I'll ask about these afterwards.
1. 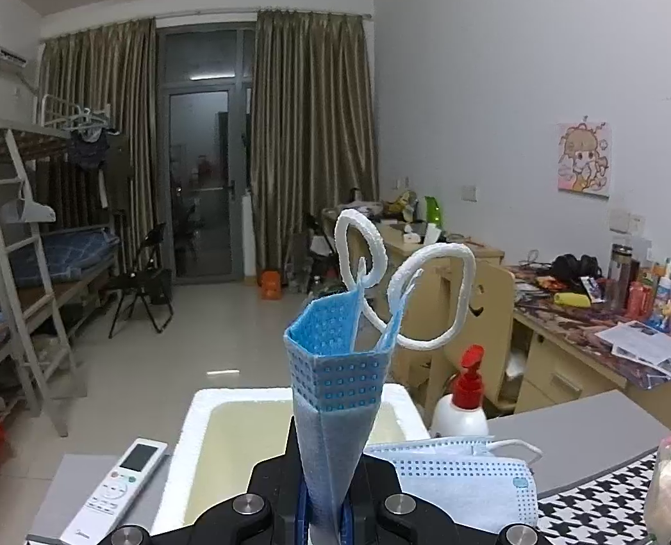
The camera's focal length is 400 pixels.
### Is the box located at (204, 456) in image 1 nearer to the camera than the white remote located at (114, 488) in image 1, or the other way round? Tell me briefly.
That's the box.

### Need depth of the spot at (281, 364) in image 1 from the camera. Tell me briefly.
7.4 feet from the camera.

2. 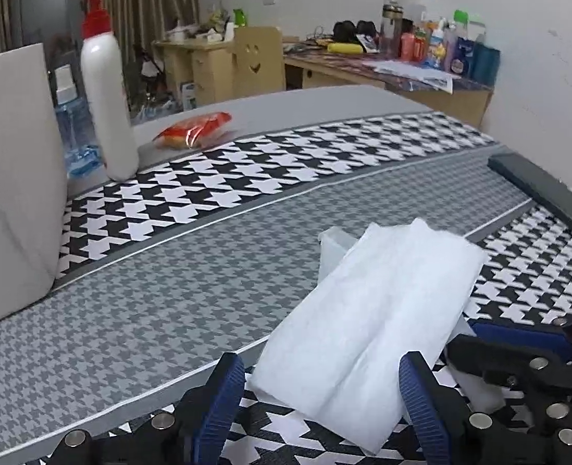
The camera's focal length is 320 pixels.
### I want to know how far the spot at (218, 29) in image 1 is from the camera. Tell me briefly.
It's roughly 10.6 feet from the lens.

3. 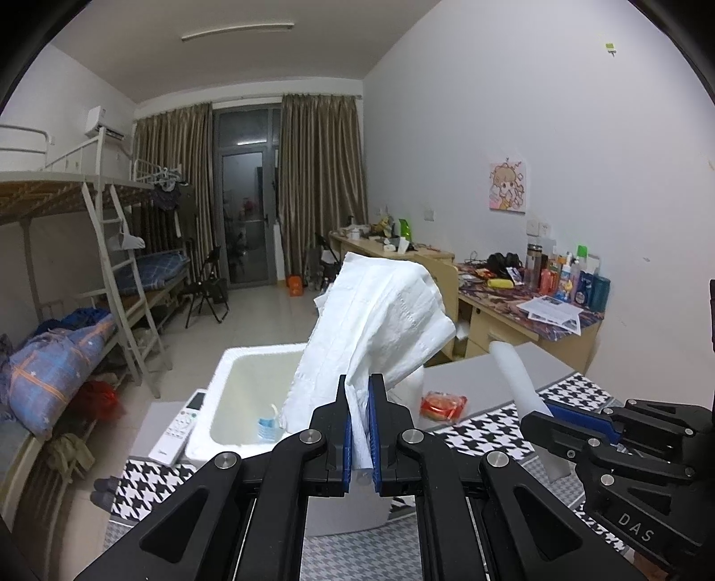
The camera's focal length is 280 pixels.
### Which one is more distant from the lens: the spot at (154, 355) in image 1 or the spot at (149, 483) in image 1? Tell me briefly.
The spot at (154, 355) in image 1 is further.

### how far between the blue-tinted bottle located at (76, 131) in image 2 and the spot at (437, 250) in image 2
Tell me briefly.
About 1.2 feet, straight-line.

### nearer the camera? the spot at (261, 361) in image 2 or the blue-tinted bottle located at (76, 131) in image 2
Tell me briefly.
Going with the spot at (261, 361) in image 2.

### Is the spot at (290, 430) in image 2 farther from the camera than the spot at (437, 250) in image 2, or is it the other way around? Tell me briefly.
I think the spot at (437, 250) in image 2.

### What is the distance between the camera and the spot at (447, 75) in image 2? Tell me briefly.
It's roughly 2.7 feet from the lens.

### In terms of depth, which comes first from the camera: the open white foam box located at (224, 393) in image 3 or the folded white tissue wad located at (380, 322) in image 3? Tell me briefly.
That's the folded white tissue wad.

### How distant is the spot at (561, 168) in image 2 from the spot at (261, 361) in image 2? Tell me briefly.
3.7 feet

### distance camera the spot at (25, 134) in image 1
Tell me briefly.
Its depth is about 5.4 feet.

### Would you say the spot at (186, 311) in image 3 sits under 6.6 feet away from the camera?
no

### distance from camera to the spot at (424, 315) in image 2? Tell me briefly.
Roughly 0.4 feet.

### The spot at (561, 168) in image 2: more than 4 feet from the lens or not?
no

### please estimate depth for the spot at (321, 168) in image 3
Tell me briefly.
Somewhere near 10.9 feet.

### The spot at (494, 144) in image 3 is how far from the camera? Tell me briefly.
Estimated at 4.3 feet.

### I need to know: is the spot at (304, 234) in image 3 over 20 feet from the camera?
no

